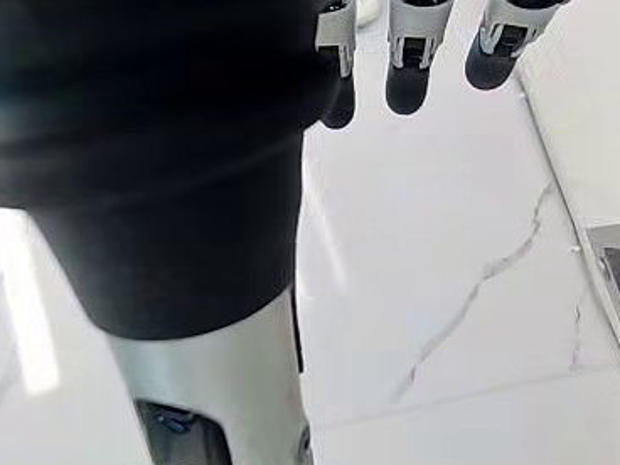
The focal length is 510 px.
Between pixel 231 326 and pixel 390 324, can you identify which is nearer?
pixel 231 326

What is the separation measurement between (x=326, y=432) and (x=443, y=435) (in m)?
0.161

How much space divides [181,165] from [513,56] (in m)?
0.145

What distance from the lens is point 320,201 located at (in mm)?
735

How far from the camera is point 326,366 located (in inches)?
28.70

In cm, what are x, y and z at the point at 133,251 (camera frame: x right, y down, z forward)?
(-1.9, 0.2, 5.5)

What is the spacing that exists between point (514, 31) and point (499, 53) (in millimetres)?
12

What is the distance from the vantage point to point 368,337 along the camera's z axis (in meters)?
0.715

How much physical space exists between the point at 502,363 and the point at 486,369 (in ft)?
0.075

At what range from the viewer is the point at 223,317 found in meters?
0.060

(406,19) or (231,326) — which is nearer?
(231,326)

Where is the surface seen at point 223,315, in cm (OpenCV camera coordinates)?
(-1.0, 1.0, 6.0)

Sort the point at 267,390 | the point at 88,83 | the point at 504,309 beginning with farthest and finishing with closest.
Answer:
the point at 504,309 → the point at 267,390 → the point at 88,83

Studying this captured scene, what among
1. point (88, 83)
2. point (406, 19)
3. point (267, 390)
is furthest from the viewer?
point (406, 19)

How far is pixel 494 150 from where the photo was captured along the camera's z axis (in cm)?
66.9

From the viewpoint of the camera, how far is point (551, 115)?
0.574 metres

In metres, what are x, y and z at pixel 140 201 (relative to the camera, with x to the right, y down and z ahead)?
(-0.018, -0.003, 0.052)

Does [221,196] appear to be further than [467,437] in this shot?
No

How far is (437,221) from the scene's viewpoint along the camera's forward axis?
2.271 ft

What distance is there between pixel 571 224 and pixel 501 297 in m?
0.123

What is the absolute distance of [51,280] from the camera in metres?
0.837

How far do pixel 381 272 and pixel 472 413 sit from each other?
0.218 meters

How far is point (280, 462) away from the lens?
0.077 meters
